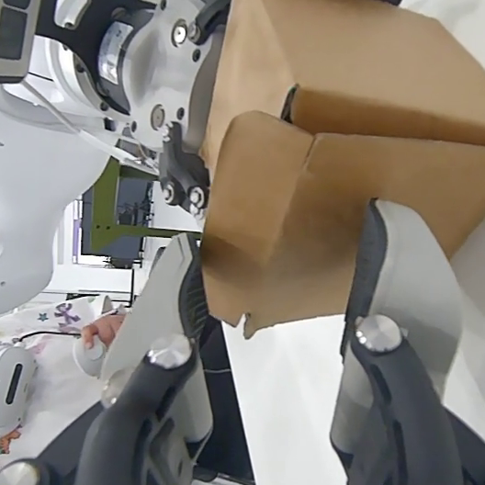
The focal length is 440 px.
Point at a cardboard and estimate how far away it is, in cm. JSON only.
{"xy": [345, 102], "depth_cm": 10.8}
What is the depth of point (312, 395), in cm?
28.4
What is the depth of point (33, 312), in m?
0.897
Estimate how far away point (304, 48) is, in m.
0.116
